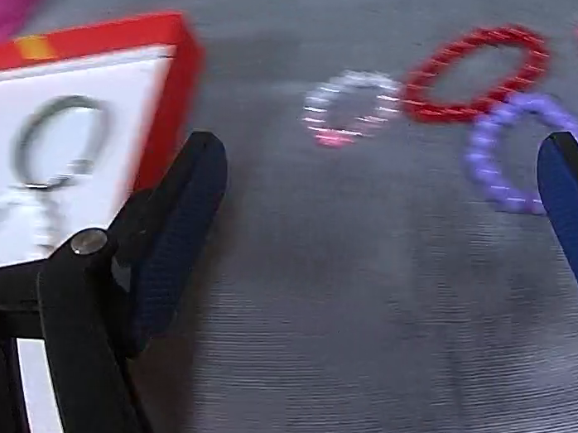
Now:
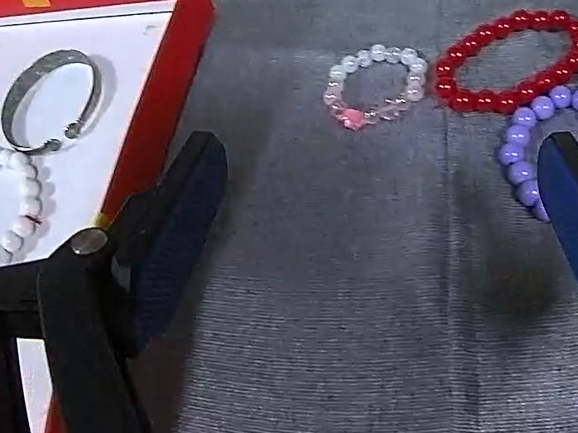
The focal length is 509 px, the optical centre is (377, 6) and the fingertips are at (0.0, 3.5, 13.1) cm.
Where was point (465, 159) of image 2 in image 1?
[438, 166]
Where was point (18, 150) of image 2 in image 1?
[28, 187]
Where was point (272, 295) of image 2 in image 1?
[269, 300]
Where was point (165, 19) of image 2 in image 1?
[158, 63]
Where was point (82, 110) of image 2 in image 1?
[85, 148]
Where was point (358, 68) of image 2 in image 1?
[333, 93]
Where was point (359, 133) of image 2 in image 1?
[340, 150]
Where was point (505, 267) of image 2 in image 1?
[482, 264]
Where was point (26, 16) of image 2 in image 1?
[29, 67]
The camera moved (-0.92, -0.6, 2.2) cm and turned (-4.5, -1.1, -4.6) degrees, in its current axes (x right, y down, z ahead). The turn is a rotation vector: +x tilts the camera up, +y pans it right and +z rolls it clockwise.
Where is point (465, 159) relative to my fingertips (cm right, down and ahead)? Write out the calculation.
In image 1: (438, 166)
Lens distortion: small
With the camera's turn undone = (438, 166) rotated by (4.5, 1.1, 4.6) degrees = (435, 128)
Parallax in y = 128 - 159 = -31 px
Pixels from centre = 128 - 6 = 122 px
Depth = (focal length * move down - pixels from centre * move ahead) / parallax = (509 * (-0.6) - 122 * 2.2) / (-31) = (-305.4 - 268.4) / (-31) = -573.8 / (-31) = 18.5 cm
Right of the camera: about 3.3 cm
Down from the camera: about 5.8 cm
From the fingertips = (right, down, depth) - fingertips = (3.3, 5.8, 18.5) - (0.0, 3.5, 13.1) = (3.3, 2.3, 5.4) cm
Between the fingers? no
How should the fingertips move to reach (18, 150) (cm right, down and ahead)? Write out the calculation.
In image 1: (28, 187)
Lens distortion: too large to triangulate
Depth: about 19.1 cm
Right of the camera: about -17.1 cm
Down from the camera: about 6.8 cm
From the fingertips = (right, down, depth) - fingertips = (-17.1, 6.8, 19.1) - (0.0, 3.5, 13.1) = (-17.1, 3.3, 6.0) cm
Between the fingers? no
